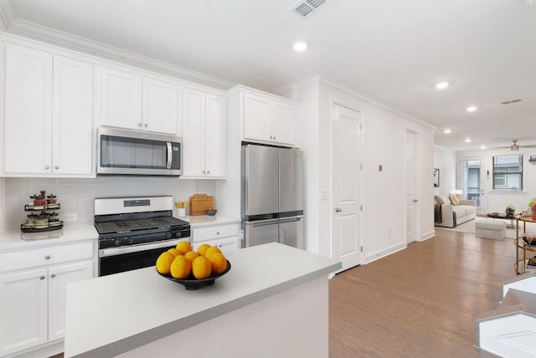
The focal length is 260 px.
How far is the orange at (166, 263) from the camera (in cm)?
96.9
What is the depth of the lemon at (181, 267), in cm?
93.0
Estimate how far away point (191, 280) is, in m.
0.949
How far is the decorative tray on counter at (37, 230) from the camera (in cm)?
203.7
